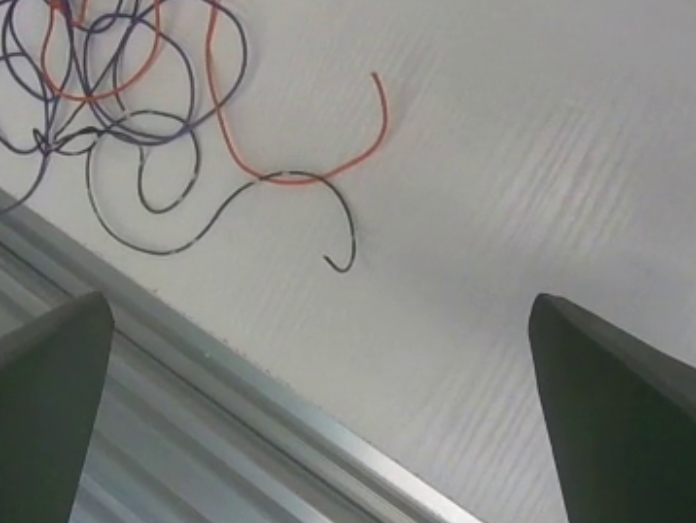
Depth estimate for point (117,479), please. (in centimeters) Roughly 38.1 cm from the viewpoint.
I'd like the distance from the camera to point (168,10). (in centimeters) It's roughly 35.7 cm from the lens.
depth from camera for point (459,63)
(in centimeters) The camera is 31.1 cm from point (459,63).
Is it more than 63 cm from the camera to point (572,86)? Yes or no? no
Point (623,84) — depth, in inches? Approximately 11.5 in.
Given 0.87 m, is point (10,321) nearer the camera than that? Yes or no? yes
